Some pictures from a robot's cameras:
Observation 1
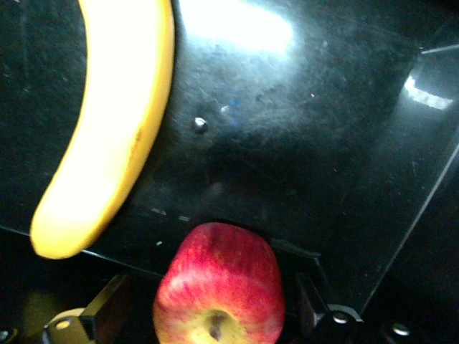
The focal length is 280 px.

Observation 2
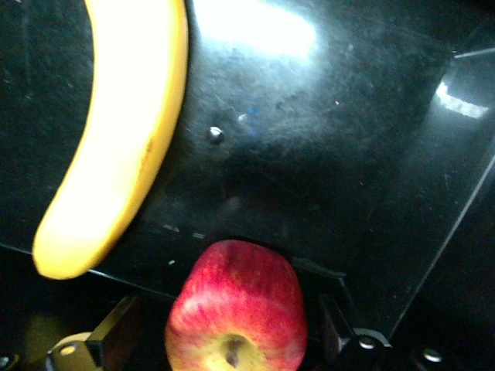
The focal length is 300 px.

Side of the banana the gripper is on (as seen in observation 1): right
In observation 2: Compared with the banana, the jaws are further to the right in the image.
